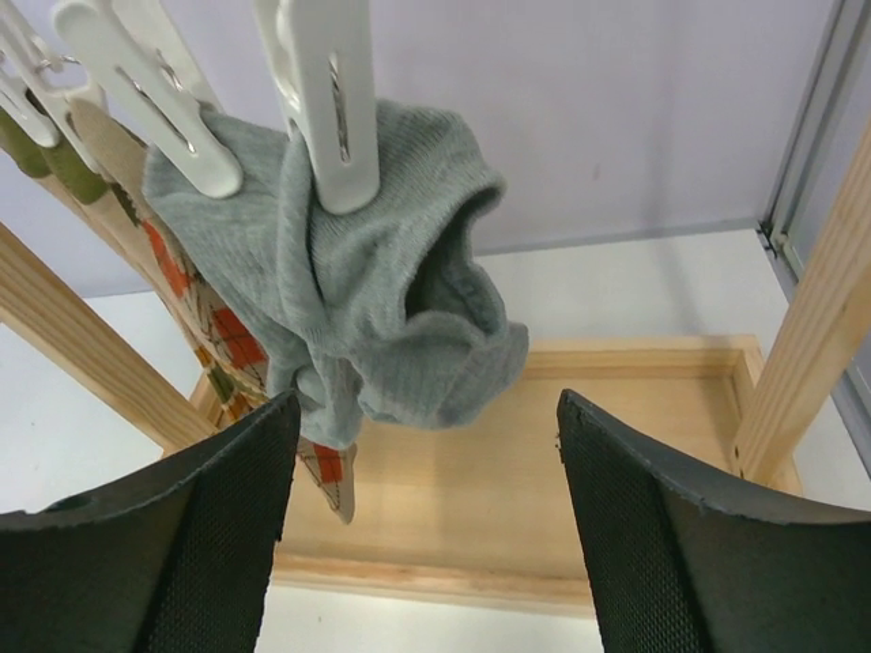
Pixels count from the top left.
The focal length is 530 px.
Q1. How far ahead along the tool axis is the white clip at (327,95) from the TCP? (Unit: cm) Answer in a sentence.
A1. The fingertips would draw even with the white clip at (327,95) after a forward move of 2.3 cm.

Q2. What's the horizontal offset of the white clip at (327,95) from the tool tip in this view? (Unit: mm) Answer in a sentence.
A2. For the fingers to line up with the white clip at (327,95), the hand should shift 19 mm to the left.

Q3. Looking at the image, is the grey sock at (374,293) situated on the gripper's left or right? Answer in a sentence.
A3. With the gripper as reference, the grey sock at (374,293) sits to the left.

